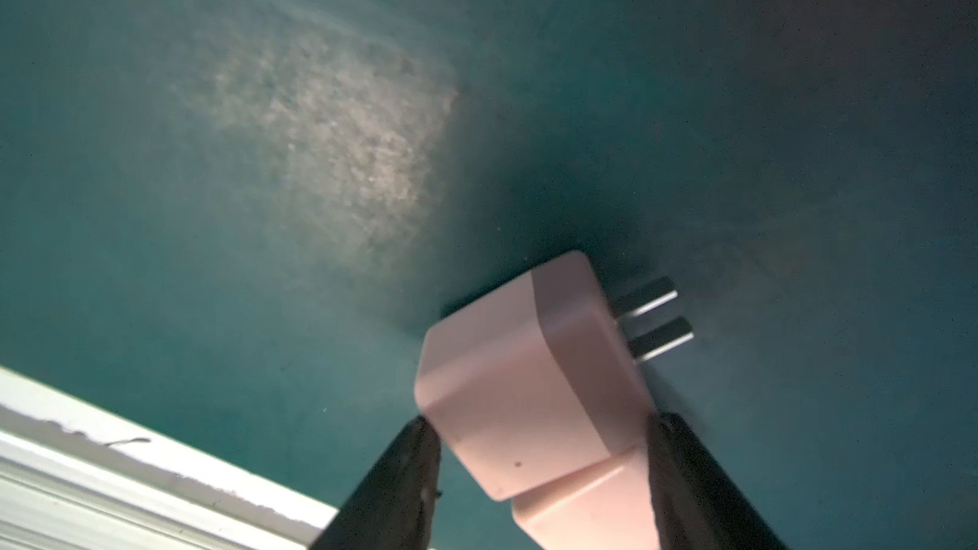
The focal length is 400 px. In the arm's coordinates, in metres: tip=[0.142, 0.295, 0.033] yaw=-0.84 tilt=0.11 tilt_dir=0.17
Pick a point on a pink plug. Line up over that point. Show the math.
Pink plug: at (517, 368)
Going straight down, the gripper lands at: (529, 456)
Error right in the picture ≈ -0.003 m
Error up in the picture ≈ 0.024 m
Picture right, in the arm's axes = (cos(yaw), sin(yaw)) = (cos(-0.84), sin(-0.84)) = (0.667, -0.745)
Picture up, in the arm's axes = (-sin(yaw), cos(yaw)) = (0.745, 0.667)
Move = error right × picture right + error up × picture up = -0.003 × (0.667, -0.745) + 0.024 × (0.745, 0.667) = (0.016, 0.018) m
Target = tip + move = (0.142, 0.295) + (0.016, 0.018) = (0.158, 0.313) m
Distance to move = √(0.016² + 0.018²) = 0.024 m
Already lined up (within 0.02 m)? 0.024 ≥ 0.02, so no
